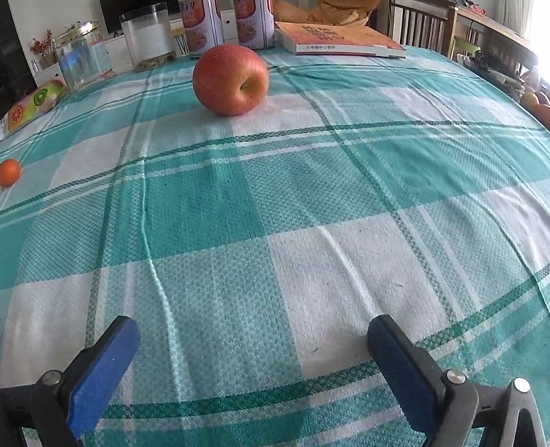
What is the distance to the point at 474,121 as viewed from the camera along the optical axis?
248mm

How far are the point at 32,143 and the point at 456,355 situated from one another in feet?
1.597

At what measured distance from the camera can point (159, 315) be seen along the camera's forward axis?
11.5 centimetres

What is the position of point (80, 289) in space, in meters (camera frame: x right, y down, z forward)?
(-0.108, 0.036, 0.123)

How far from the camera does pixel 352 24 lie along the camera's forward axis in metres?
1.321

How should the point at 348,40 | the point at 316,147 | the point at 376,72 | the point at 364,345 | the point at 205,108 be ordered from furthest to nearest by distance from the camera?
the point at 348,40
the point at 376,72
the point at 205,108
the point at 316,147
the point at 364,345

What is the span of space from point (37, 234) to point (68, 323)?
0.091 meters

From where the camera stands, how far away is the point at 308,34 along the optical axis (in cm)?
38.5

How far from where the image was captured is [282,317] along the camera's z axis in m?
0.116

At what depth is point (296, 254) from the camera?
138mm

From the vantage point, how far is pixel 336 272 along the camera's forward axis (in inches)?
5.14

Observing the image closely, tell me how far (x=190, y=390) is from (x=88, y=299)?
76 millimetres

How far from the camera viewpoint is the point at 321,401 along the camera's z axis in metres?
0.091

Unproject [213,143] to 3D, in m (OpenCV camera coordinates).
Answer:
(-0.046, -0.062, 0.203)

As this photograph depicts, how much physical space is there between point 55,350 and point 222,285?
99 mm

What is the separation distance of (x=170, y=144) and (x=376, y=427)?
23.2cm

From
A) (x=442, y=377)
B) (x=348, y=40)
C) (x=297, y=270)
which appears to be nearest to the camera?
(x=442, y=377)

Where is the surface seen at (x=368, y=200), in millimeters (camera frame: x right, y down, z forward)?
(58, -15, 163)

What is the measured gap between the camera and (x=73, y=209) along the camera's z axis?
0.542 ft

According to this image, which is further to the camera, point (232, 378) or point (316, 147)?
point (316, 147)

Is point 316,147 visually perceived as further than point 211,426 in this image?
Yes

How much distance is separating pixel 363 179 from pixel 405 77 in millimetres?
259

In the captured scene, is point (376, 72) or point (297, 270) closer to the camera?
point (297, 270)
